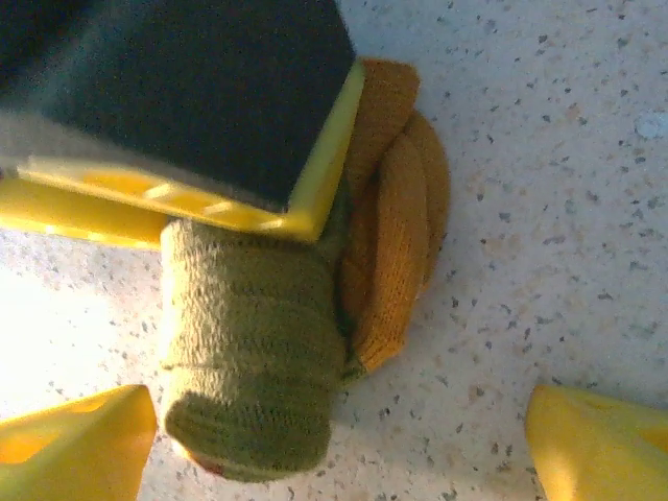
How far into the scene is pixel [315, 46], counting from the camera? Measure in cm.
approx. 6.9 centimetres
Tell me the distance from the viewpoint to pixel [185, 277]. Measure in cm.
approx. 8.8 centimetres
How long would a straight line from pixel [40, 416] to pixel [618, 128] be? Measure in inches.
approx. 5.7 inches
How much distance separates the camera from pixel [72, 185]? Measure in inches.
approx. 2.3 inches
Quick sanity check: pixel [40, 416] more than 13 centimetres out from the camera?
no
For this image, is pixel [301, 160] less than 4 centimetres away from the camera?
no
